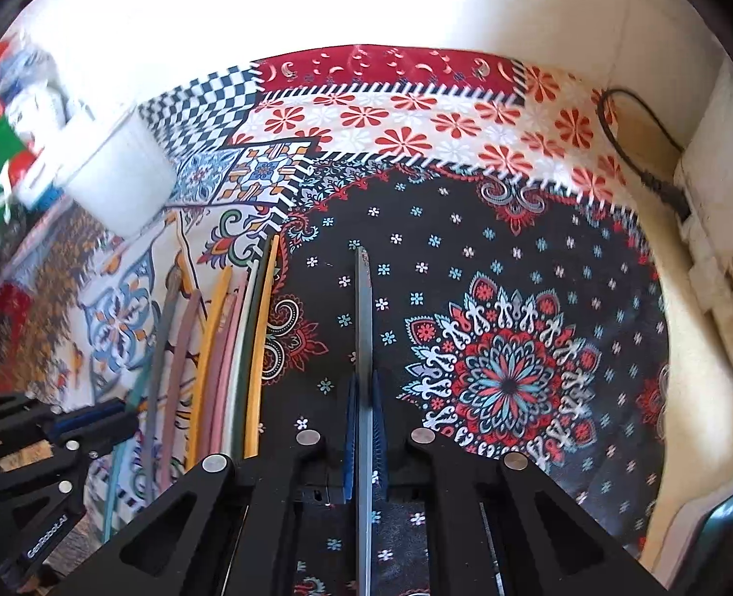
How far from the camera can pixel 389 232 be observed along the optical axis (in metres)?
0.159

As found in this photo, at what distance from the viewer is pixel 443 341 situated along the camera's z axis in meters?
0.131

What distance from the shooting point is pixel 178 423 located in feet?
0.412

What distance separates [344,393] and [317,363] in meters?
0.038

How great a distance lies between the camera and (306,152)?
198 mm

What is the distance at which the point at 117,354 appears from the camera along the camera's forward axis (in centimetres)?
14.7

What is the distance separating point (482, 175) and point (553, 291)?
0.087 metres

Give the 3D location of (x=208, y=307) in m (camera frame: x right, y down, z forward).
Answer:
(-0.090, 0.005, 0.153)

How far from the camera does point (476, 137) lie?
0.619 feet

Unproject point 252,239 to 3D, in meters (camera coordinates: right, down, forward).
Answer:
(-0.068, -0.036, 0.168)

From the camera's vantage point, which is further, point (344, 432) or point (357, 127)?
point (357, 127)

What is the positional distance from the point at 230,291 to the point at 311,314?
0.169ft

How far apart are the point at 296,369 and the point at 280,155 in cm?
16.0

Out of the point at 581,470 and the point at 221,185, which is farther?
the point at 221,185

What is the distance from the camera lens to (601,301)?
12.8 centimetres

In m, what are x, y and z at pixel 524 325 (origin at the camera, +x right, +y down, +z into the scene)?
(0.076, 0.013, 0.128)

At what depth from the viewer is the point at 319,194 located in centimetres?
17.7

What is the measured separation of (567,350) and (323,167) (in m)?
0.184

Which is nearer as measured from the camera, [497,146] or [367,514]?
[367,514]

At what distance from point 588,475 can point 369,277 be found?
0.491 feet

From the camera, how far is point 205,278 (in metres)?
0.161

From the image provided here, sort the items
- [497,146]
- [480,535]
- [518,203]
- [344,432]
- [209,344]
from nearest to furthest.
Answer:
[480,535], [344,432], [209,344], [518,203], [497,146]

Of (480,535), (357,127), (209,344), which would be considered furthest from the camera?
(357,127)
